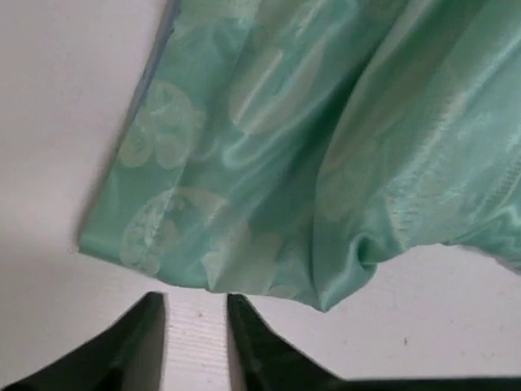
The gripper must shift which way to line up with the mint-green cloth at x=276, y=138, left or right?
right
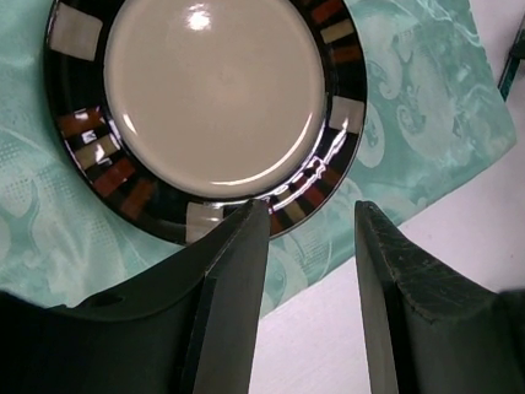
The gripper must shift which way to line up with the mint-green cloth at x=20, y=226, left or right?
left
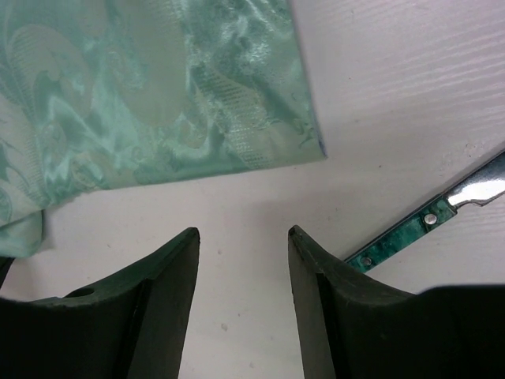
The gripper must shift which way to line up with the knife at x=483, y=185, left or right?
right
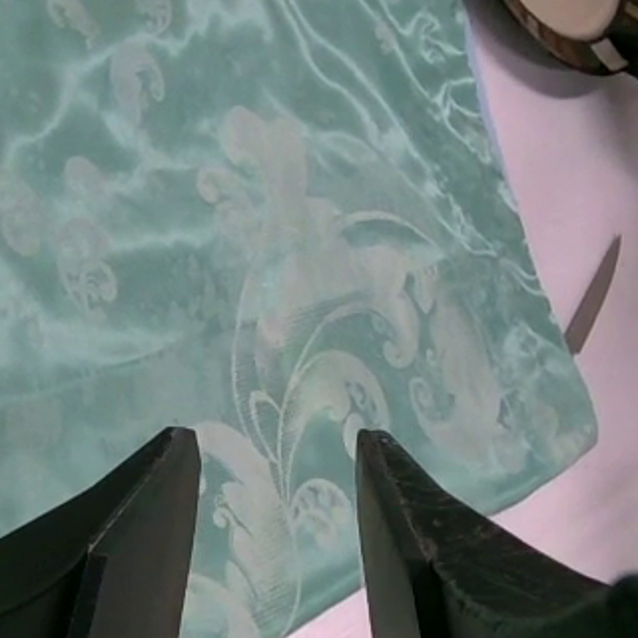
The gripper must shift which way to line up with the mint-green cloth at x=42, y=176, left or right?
left
